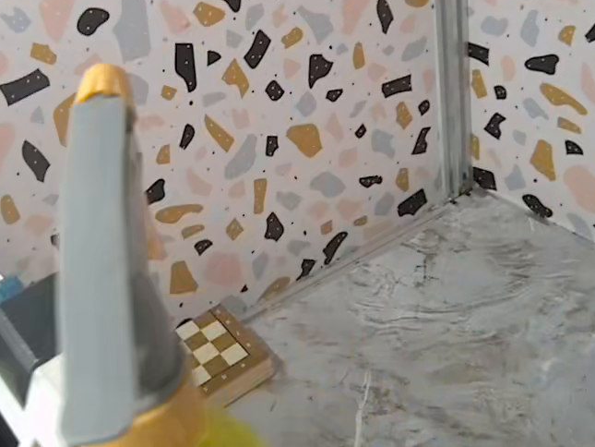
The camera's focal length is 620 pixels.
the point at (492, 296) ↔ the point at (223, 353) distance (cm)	33.5
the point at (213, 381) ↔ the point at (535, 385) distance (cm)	34.2
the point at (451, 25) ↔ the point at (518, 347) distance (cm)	42.5
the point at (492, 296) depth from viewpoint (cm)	80.9
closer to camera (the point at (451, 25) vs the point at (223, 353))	point at (223, 353)
